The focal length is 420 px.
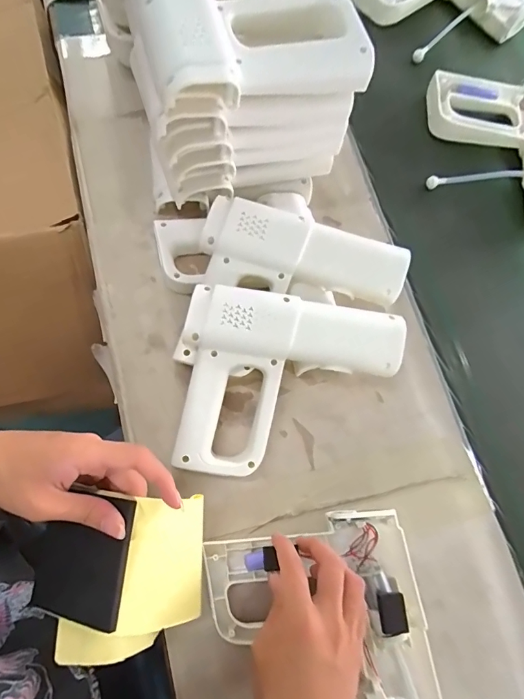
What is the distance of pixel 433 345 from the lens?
51.2cm

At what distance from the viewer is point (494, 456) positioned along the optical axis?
1.587 feet

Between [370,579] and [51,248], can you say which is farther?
[51,248]

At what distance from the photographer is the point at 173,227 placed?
0.471 metres

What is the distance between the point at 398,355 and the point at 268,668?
28.8 cm

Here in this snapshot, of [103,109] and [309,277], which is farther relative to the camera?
[103,109]

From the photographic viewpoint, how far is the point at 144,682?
16.39 inches

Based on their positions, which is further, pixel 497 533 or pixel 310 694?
pixel 497 533

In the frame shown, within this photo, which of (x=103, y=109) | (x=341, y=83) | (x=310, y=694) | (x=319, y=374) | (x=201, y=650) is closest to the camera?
(x=310, y=694)

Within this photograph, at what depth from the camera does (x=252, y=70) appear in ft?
1.234

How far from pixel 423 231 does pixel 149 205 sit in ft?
1.107

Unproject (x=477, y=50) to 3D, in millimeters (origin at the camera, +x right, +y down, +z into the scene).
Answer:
(300, -421, 698)

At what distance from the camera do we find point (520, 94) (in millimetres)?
637

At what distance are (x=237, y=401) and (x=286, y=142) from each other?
26.2 cm

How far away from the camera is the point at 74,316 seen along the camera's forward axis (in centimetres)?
54.2

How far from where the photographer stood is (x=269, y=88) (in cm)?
38.3

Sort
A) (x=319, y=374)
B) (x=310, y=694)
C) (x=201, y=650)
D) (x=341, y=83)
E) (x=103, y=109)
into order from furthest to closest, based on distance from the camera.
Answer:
(x=103, y=109)
(x=319, y=374)
(x=341, y=83)
(x=201, y=650)
(x=310, y=694)

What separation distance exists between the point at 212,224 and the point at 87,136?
0.766ft

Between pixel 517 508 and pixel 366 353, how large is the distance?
24.3 centimetres

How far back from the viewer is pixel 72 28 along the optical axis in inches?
22.63

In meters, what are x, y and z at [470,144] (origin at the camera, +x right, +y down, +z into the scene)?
(0.265, -0.261, 0.619)

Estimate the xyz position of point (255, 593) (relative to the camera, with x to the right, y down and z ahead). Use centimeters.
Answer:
(-0.7, 23.1, 37.5)

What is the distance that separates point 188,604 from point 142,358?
0.239 m
